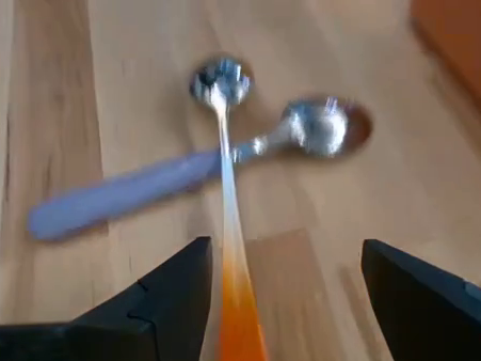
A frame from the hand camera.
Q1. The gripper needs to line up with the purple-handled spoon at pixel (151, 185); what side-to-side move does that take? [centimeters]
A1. 5.9 cm left

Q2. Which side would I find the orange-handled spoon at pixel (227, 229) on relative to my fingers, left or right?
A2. Left

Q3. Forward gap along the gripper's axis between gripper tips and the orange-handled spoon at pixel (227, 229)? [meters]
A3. About 0.037 m

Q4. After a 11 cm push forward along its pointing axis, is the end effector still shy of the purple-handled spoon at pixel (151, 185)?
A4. No

